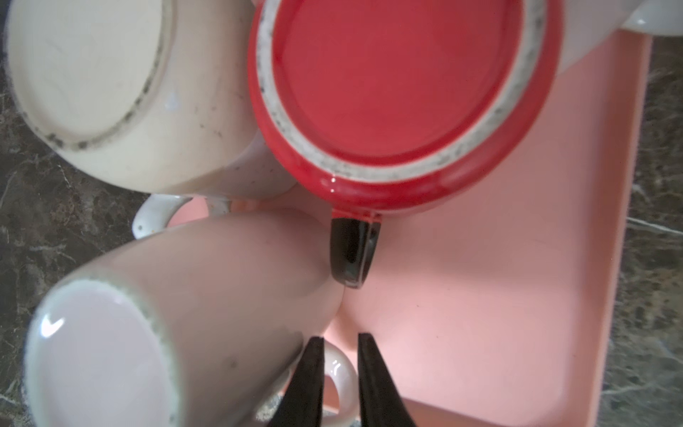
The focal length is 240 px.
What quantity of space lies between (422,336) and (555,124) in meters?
0.127

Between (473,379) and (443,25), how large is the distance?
0.157m

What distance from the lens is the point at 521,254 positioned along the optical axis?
0.126m

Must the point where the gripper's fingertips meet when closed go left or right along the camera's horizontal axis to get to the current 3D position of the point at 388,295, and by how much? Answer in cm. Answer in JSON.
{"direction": "right", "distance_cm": 2.9}

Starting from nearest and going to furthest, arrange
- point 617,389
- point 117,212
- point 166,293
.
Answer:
point 166,293 → point 617,389 → point 117,212

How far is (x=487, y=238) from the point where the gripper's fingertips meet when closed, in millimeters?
95

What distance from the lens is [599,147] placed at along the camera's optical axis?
0.116 m

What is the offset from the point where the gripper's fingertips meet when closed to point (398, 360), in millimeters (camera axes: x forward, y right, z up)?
(47, 35, -33)

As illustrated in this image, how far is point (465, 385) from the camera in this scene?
13.3cm

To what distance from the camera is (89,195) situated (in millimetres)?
203

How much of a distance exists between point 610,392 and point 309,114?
0.190 metres

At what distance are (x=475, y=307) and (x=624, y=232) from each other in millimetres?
72

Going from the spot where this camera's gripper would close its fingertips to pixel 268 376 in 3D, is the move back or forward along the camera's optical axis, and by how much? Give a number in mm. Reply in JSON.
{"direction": "back", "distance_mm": 19}

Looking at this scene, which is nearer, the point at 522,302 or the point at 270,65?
the point at 270,65

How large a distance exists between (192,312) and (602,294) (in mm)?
167

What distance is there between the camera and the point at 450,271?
0.134 metres

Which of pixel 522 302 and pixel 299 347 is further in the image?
pixel 522 302

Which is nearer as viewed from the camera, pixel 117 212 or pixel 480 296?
pixel 480 296

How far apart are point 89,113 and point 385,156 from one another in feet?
0.282

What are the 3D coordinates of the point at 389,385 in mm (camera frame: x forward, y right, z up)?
(67, 14, -46)

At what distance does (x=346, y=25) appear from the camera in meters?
0.061

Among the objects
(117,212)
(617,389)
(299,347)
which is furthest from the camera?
(117,212)

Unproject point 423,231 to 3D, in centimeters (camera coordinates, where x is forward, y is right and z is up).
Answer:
(13.8, 4.7, -1.1)

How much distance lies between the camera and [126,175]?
0.077 m

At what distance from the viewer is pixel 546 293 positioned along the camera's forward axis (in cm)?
12.3

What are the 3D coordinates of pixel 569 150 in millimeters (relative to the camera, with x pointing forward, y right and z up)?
(120, 115, 29)

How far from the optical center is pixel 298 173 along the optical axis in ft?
0.216
